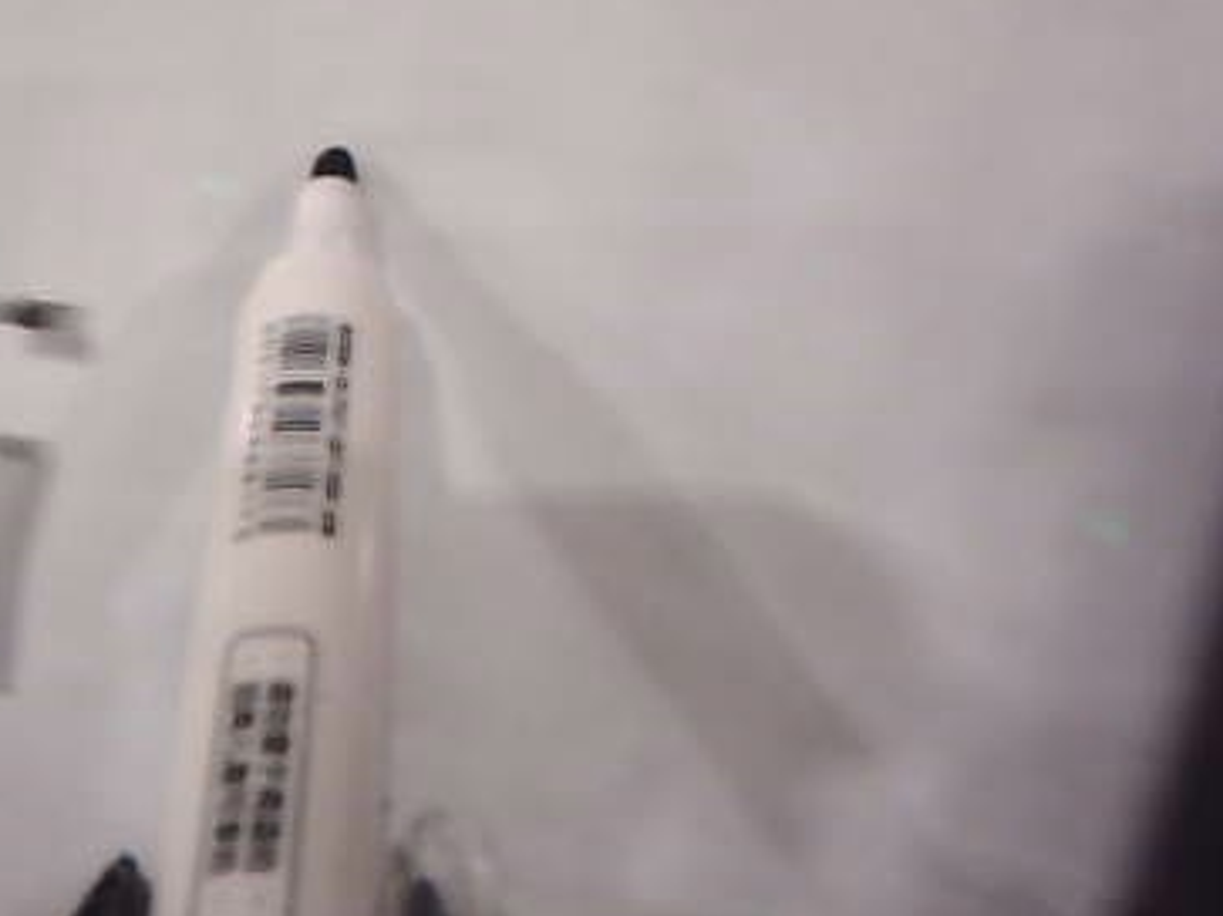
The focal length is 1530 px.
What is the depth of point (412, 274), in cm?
16.6
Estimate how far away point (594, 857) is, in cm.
17.9
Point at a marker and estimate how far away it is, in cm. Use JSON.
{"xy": [274, 863], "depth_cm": 9.3}
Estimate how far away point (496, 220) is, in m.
0.162
